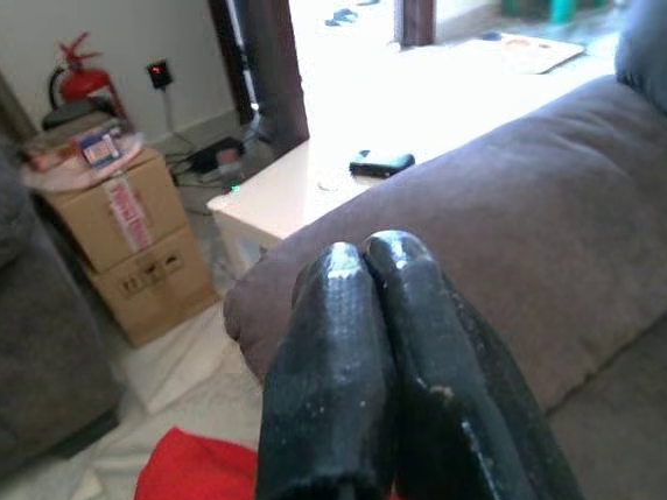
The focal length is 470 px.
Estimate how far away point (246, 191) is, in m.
0.934
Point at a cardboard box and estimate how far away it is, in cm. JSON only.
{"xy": [160, 286], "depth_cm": 107.4}
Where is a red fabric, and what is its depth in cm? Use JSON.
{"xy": [196, 483], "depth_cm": 43.1}
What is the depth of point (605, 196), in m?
0.466
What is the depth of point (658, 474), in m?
0.361
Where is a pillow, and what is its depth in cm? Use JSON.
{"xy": [653, 49], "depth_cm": 54.9}
